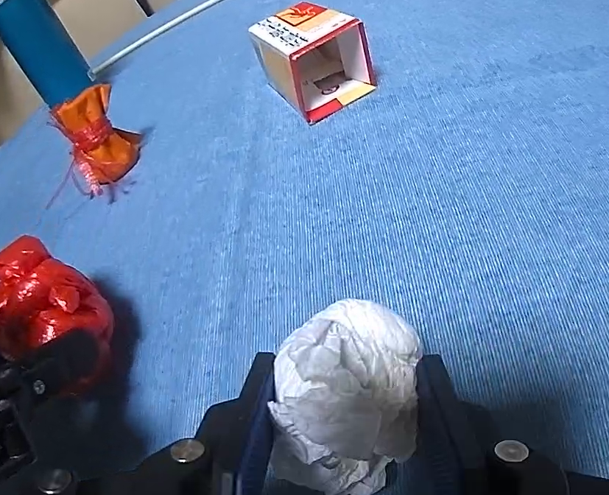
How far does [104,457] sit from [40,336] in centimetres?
5.9

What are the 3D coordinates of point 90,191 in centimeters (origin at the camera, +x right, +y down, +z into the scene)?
(-16.5, -4.3, 32.0)

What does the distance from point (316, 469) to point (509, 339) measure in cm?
8.1

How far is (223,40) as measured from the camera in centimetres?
42.4

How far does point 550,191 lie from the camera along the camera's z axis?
172 millimetres

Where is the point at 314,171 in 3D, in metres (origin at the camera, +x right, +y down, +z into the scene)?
(0.005, -0.039, 0.234)

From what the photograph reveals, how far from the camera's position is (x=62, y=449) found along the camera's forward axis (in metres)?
0.18

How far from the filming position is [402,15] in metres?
0.32

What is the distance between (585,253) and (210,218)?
184 millimetres

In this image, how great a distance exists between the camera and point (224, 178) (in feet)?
0.85

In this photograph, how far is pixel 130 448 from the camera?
170mm

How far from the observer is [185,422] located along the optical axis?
169 millimetres

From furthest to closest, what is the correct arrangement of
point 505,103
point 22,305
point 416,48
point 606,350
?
1. point 416,48
2. point 505,103
3. point 22,305
4. point 606,350

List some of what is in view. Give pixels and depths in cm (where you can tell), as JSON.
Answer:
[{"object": "wadded white paper ball", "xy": [350, 390], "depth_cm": 10.1}, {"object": "open orange-and-white carton", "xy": [317, 62]}]

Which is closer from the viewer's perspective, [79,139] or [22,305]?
[22,305]

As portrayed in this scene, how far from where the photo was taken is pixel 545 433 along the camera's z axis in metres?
0.12

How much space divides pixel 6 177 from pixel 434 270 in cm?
49.7

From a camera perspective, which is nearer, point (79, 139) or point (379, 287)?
point (379, 287)
